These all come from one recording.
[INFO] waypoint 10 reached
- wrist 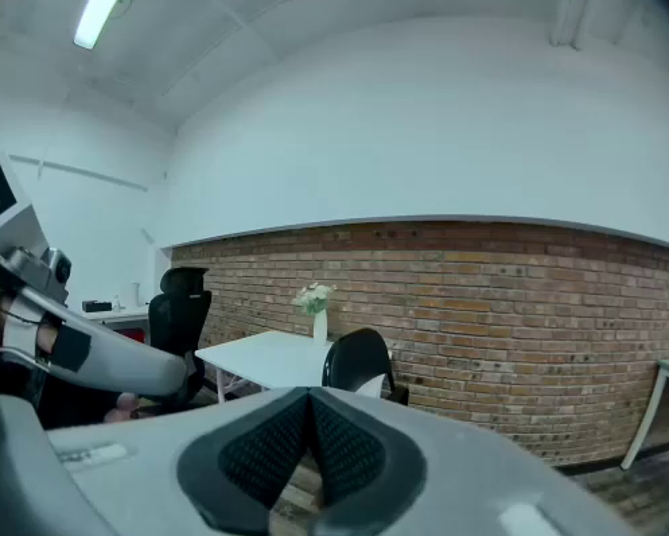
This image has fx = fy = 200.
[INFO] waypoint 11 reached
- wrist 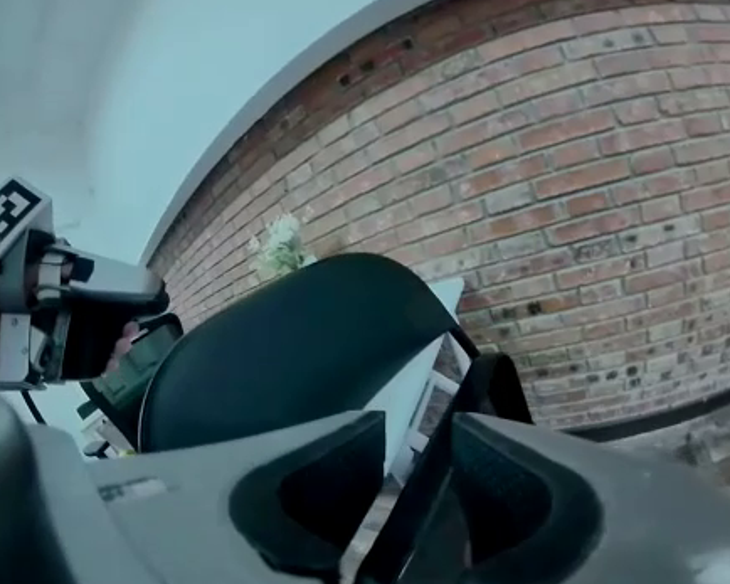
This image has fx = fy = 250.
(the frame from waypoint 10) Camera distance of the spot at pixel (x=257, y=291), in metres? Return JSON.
{"estimate_m": 1.384}
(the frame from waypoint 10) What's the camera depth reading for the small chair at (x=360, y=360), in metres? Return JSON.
{"estimate_m": 0.608}
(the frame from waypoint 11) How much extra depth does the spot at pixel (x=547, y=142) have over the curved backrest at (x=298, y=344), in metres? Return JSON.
{"estimate_m": 0.145}
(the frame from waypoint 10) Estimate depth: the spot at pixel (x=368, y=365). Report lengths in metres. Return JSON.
{"estimate_m": 0.650}
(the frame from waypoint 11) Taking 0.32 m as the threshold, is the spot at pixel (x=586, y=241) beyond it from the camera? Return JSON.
{"estimate": true}
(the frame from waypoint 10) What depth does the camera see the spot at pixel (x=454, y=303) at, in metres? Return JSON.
{"estimate_m": 0.943}
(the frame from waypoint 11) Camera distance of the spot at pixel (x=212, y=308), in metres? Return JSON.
{"estimate_m": 1.373}
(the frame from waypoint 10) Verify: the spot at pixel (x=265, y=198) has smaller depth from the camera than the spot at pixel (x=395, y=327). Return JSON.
{"estimate": false}
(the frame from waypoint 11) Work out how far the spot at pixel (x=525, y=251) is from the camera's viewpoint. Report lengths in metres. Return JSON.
{"estimate_m": 0.532}
